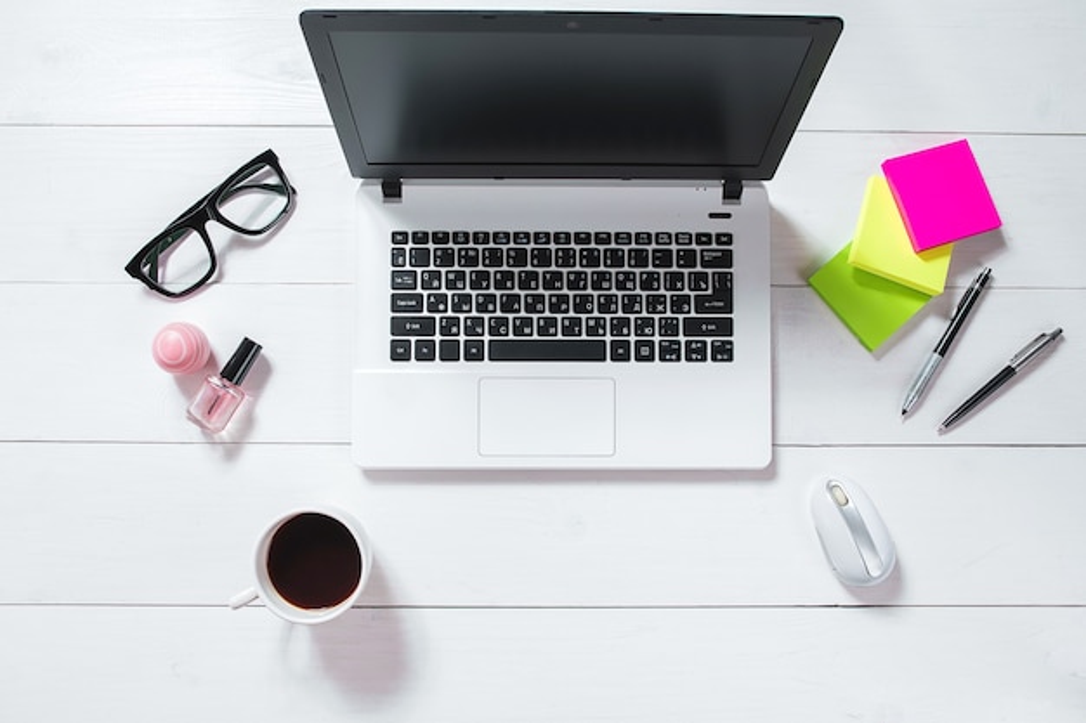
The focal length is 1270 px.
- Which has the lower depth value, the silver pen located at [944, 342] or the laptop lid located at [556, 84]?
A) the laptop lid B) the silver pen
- A) the laptop lid
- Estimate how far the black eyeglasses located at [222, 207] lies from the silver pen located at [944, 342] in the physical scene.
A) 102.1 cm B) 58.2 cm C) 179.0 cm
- B) 58.2 cm
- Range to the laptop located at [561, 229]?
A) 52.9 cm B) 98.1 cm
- B) 98.1 cm
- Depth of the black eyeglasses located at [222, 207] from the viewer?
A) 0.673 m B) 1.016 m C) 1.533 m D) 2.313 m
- B) 1.016 m
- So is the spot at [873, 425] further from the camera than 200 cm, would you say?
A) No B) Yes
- A) No
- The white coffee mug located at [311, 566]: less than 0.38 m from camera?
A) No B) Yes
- A) No
